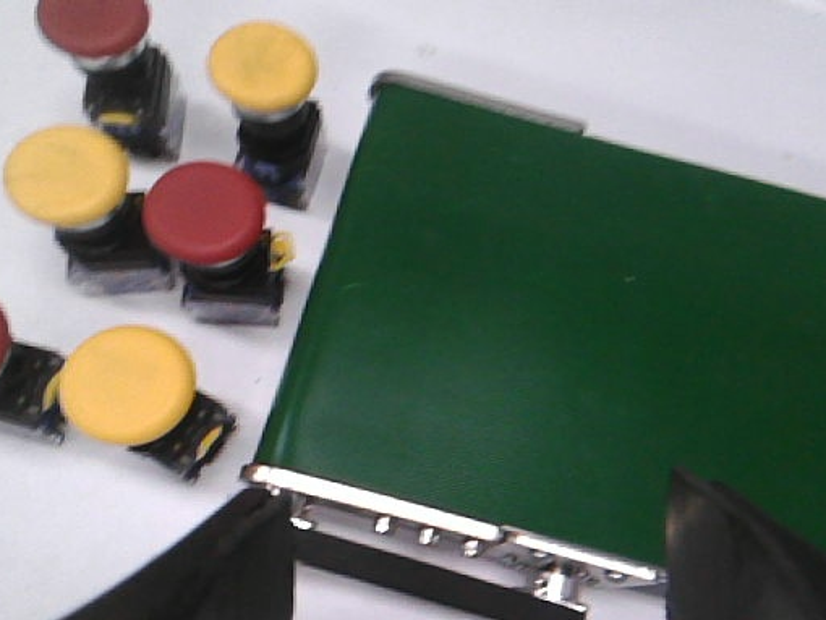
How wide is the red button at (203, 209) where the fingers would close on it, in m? 0.038 meters
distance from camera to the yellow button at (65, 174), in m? 0.258 meters
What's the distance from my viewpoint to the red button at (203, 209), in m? 0.259 meters
